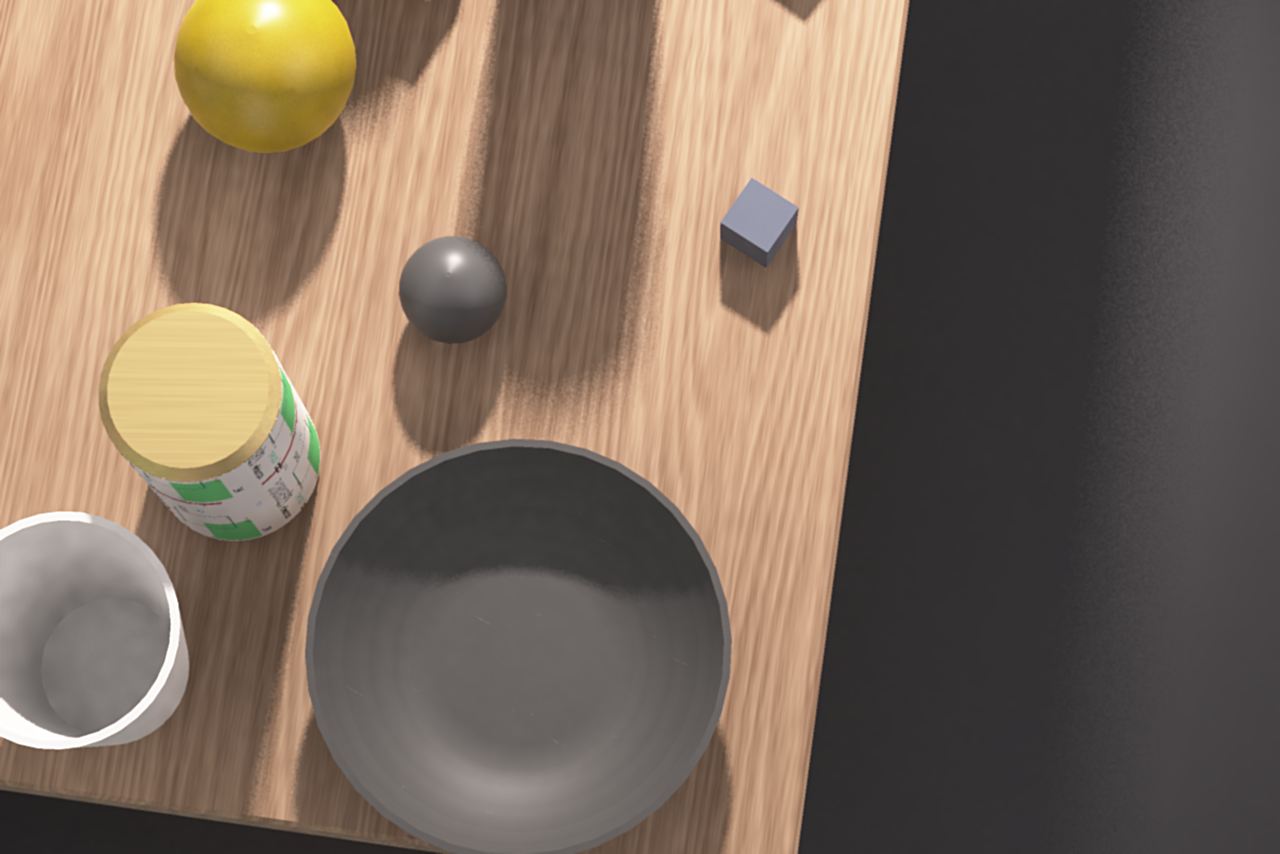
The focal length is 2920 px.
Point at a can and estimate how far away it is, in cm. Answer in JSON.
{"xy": [210, 421], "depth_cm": 104.2}
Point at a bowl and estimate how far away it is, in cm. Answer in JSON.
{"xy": [518, 649], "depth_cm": 114.1}
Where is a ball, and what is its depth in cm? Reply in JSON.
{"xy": [264, 70], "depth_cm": 112.8}
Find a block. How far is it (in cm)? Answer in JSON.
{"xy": [758, 222], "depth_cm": 115.9}
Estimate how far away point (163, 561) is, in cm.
115.5
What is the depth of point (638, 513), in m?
1.133
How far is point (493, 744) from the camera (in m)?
1.132
